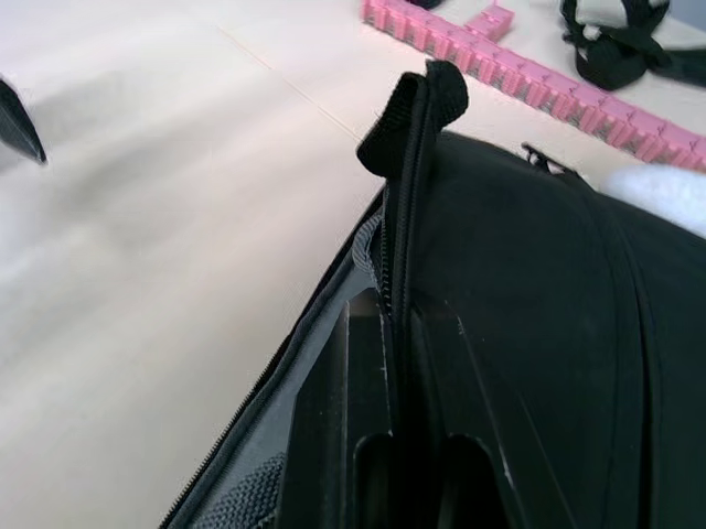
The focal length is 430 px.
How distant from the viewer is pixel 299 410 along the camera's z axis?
0.201 feet

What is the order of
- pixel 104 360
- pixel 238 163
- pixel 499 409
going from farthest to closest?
pixel 238 163 > pixel 104 360 > pixel 499 409

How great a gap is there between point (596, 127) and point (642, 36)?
0.149 metres

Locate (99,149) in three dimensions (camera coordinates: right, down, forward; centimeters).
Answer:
(-18.1, -8.2, 31.1)

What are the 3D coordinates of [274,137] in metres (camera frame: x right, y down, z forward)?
(-0.058, -0.095, 0.327)

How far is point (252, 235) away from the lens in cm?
27.4

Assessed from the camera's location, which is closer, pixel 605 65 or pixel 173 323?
pixel 173 323

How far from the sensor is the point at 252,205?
0.288 metres

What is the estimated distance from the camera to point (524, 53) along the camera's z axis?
413 mm

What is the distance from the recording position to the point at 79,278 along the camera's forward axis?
254 millimetres

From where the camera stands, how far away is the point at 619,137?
340mm

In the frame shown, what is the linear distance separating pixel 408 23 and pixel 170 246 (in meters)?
0.298

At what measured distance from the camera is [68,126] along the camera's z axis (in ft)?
1.057

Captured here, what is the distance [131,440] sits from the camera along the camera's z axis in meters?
0.204

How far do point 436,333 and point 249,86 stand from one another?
34.6cm

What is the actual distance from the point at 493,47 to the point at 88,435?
0.416m

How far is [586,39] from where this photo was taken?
16.29 inches

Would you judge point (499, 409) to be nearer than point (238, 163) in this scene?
Yes

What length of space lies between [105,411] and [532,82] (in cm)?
38.8

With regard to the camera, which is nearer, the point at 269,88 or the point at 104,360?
the point at 104,360

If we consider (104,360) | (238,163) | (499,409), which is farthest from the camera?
(238,163)

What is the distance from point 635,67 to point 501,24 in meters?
0.131

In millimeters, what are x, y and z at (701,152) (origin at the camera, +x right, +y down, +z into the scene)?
(258, -82, 314)
